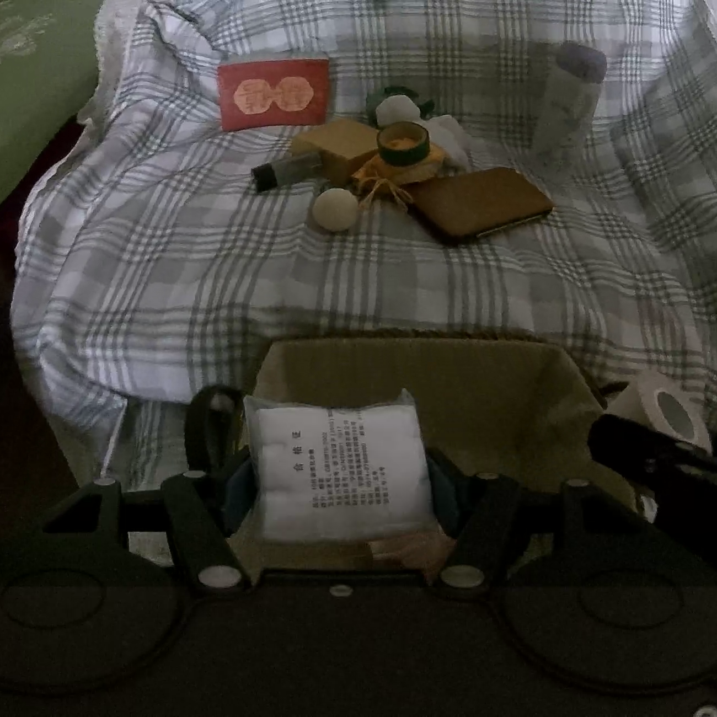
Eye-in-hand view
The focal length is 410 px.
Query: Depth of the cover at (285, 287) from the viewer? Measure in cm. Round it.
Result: 30 centimetres.
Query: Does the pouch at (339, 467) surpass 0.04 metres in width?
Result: Yes.
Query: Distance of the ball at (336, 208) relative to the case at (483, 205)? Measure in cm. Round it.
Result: 14 centimetres.
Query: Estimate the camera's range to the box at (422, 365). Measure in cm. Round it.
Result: 29 centimetres.
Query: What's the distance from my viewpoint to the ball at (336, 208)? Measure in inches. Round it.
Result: 13 inches.
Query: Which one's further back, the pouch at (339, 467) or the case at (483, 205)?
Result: The case.
